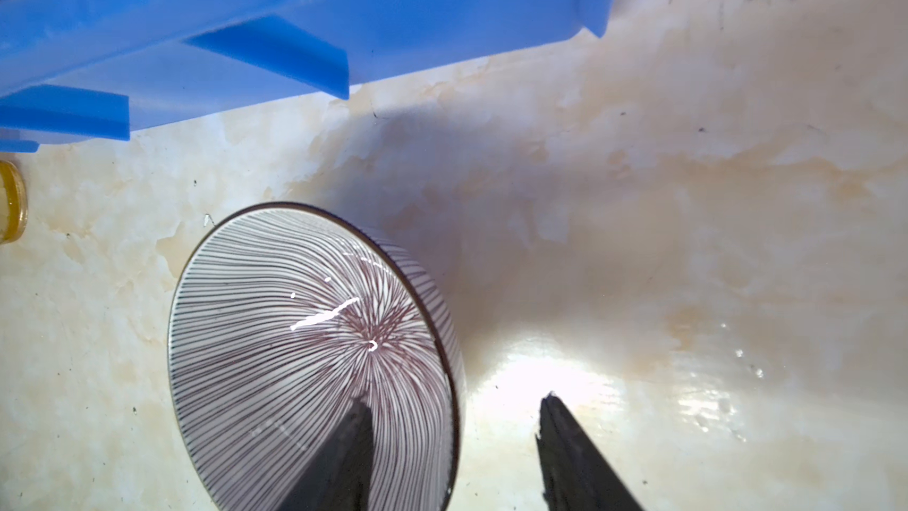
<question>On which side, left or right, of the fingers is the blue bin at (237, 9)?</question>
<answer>Left, judging by the image.</answer>
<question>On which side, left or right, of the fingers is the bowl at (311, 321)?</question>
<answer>Left, judging by the image.</answer>
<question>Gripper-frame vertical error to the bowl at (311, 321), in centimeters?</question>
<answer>It's 2.2 cm down in the gripper's frame.</answer>
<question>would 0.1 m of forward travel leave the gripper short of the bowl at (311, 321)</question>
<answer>Nope</answer>
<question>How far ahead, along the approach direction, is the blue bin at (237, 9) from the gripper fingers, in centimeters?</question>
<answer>The blue bin at (237, 9): 1.5 cm.</answer>
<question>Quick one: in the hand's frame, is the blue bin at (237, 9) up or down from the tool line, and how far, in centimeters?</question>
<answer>The gripper should go 8.9 cm up.</answer>
